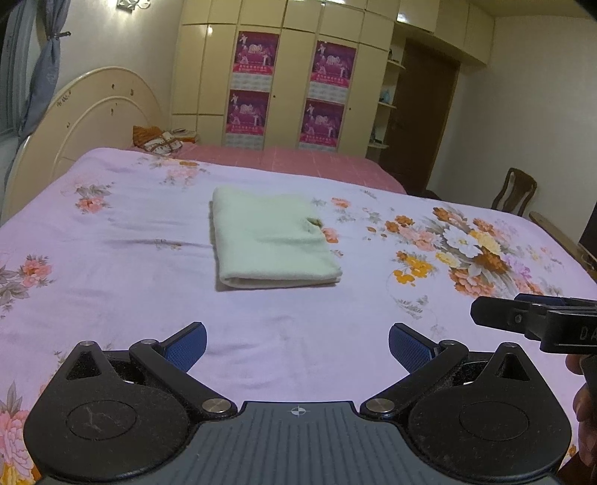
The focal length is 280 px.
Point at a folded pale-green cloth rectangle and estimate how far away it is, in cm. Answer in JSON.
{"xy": [271, 239], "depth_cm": 43.2}
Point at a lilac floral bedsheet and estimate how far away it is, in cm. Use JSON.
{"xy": [112, 284], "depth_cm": 31.7}
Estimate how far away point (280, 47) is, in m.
2.021
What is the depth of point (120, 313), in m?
0.283
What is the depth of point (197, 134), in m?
2.415
